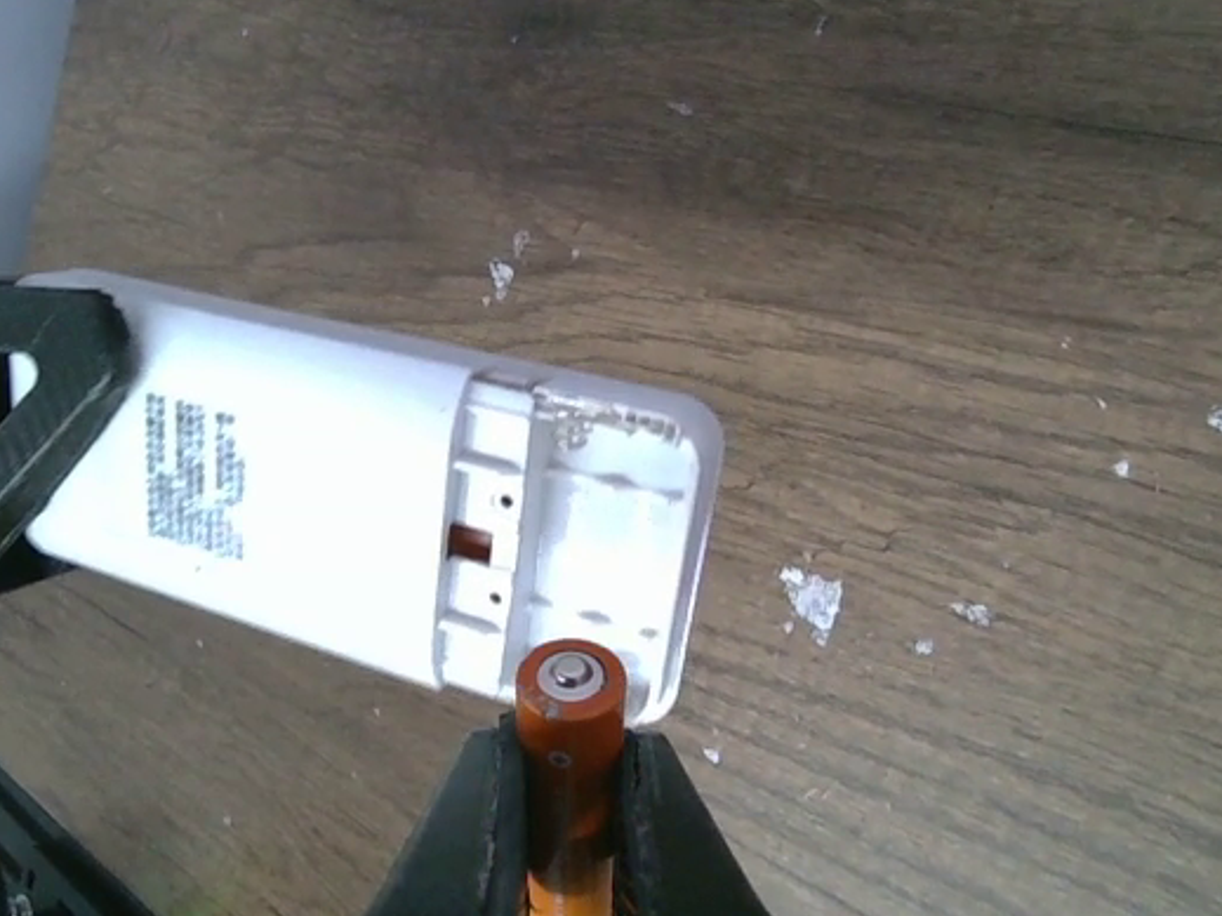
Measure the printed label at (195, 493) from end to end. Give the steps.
Actual size ≈ 2.4 cm
Opposite edges: (195, 403), (195, 547)
Size in the image = 547 − 403 = 144 px
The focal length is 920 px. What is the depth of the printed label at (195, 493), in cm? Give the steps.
Distance = focal length × actual size ÷ size in the image = 920 × 2.4 ÷ 144 = 15.3 cm
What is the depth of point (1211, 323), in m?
0.221
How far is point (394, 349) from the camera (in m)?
0.137
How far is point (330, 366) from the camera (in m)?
0.137
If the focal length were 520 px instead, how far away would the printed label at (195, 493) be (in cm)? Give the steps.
Distance = focal length × actual size ÷ size in the image = 520 × 2.4 ÷ 144 = 8.7 cm
